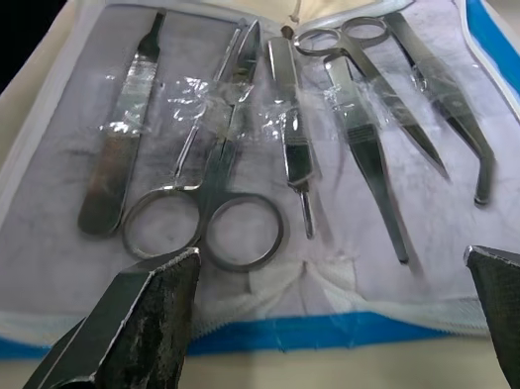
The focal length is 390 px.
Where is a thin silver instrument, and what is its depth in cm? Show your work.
Pixel: (363, 138)
Endpoints: (357, 163), (384, 153)
Size in pixels = √((384 − 357)² + (163 − 153)²) = 29 px
Actual size ≈ 1.0 cm
Depth = focal length × actual size ÷ size in pixels = 390 × 1.0 ÷ 29 = 13.4 cm
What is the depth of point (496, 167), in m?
0.132
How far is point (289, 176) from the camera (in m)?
0.127
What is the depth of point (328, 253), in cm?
11.0
